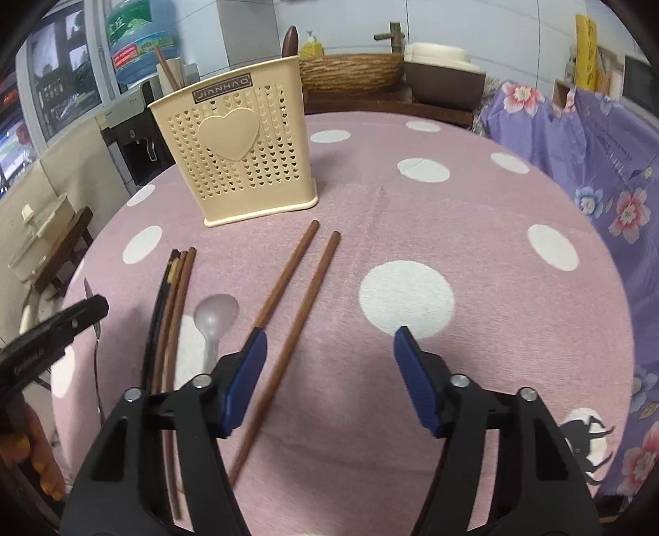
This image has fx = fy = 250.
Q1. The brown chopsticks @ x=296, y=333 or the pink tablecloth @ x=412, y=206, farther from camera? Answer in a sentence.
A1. Looking at the brown chopsticks @ x=296, y=333 and the pink tablecloth @ x=412, y=206, the one further back is the pink tablecloth.

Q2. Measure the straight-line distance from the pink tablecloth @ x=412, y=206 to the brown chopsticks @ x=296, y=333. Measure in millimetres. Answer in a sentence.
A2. The brown chopsticks @ x=296, y=333 lies at a distance from the pink tablecloth @ x=412, y=206 of about 172 millimeters.

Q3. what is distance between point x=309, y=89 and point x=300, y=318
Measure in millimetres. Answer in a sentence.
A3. The real-world distance between point x=309, y=89 and point x=300, y=318 is approximately 809 millimeters.

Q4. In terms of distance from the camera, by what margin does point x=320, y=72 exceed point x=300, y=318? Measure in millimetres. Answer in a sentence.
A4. Behind point x=300, y=318, at a greater camera distance, sits point x=320, y=72, by 427 millimeters.

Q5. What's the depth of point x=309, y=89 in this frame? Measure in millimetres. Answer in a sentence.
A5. The distance between the lens and point x=309, y=89 is 689 millimeters.

